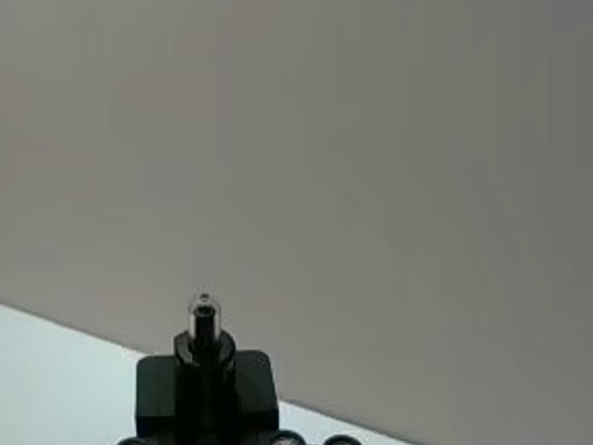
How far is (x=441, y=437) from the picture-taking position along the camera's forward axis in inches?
21.38

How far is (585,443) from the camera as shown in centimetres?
48.2

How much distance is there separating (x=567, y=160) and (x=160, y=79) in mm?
253

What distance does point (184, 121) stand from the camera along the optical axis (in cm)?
52.8

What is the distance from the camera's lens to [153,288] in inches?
25.32

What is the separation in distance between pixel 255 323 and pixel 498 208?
0.222m

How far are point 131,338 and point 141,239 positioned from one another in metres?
0.118

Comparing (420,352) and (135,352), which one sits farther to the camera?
(135,352)

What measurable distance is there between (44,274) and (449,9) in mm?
478

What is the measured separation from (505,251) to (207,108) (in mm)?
195

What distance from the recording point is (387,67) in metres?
0.423

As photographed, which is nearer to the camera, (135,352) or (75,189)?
(75,189)

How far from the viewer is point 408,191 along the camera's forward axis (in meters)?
0.458

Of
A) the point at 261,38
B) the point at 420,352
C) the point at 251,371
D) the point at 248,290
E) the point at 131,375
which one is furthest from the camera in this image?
the point at 131,375

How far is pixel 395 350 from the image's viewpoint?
20.79 inches

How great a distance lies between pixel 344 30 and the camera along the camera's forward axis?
425mm

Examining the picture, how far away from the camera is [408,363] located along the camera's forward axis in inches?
20.72

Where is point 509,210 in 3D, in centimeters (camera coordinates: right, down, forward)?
(10.5, -0.7, 42.9)

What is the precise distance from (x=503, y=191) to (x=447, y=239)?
0.048 meters

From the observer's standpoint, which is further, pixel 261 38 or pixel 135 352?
pixel 135 352

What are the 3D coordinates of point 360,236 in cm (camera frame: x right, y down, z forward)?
(3.6, 0.8, 49.4)

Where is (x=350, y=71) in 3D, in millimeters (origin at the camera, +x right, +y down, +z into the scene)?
(28, -81, 437)

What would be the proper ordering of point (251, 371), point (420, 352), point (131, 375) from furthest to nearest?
point (131, 375), point (420, 352), point (251, 371)
